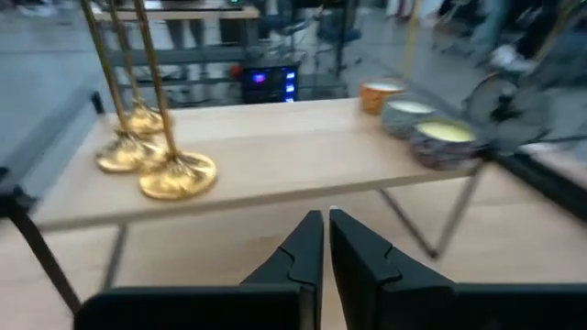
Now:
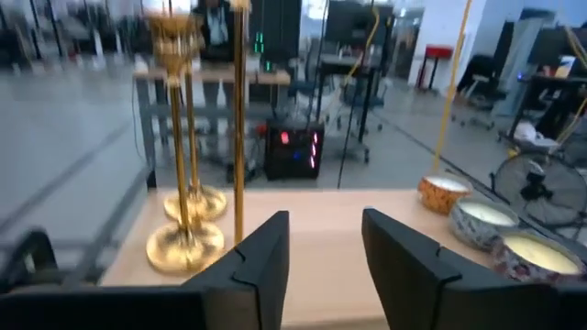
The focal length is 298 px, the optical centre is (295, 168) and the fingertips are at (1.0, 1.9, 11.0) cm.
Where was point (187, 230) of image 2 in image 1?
[128, 135]
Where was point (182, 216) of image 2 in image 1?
[122, 124]
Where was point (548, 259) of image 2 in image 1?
[450, 134]
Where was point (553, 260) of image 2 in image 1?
[453, 134]
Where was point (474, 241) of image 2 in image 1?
[397, 131]
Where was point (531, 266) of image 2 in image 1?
[434, 140]
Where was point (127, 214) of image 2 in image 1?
[73, 128]
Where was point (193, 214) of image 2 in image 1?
[140, 126]
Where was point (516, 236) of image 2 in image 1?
[430, 121]
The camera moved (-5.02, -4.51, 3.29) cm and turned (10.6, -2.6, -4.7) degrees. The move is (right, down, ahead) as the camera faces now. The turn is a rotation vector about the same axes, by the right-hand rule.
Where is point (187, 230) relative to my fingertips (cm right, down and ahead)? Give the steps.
Same point in image 1: (128, 135)
Lens distortion: small
Corrected for the turn = (128, 135) rotated by (-10.6, 2.6, 4.7) degrees = (147, 178)
Disparity in y = 178 - 230 = -52 px
Pixels from centre = 178 - 168 = 10 px
Depth = (focal length * move down - pixels from centre * move ahead) / disparity = (298 * (-4.51) - 10 * 3.29) / (-52) = (-1343.98 - 32.9) / (-52) = -1376.88 / (-52) = 26.5 cm
Right of the camera = (x - centre x) * depth / focal length = (187 - 295) * 26.5 / 298 = -9.6 cm
Down from the camera = (y - centre y) * depth / focal length = (230 - 168) * 26.5 / 298 = 5.5 cm
Offset = (right, down, depth) - fingertips = (-9.6, 5.5, 26.5) - (1.0, 1.9, 11.0) = (-10.6, 3.6, 15.5) cm
If I closed now, would that point be between the fingertips? no
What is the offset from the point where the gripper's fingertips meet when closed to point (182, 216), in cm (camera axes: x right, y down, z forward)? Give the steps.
Same point in image 1: (122, 124)
Lens distortion: small
Corrected for the turn = (122, 124) rotated by (-10.6, 2.6, 4.7) degrees = (144, 167)
Disparity in y = 167 - 216 = -49 px
Pixels from centre = 167 - 168 = -1 px
Depth = (focal length * move down - pixels from centre * move ahead) / disparity = (298 * (-4.51) - (-1) * 3.29) / (-49) = (-1343.98 - (-3.29)) / (-49) = -1340.69 / (-49) = 27.4 cm
Right of the camera = (x - centre x) * depth / focal length = (182 - 295) * 27.4 / 298 = -10.4 cm
Down from the camera = (y - centre y) * depth / focal length = (216 - 168) * 27.4 / 298 = 4.4 cm
Offset = (right, down, depth) - fingertips = (-10.4, 4.4, 27.4) - (1.0, 1.9, 11.0) = (-11.4, 2.5, 16.4) cm
If I closed now, would that point be between the fingertips? no
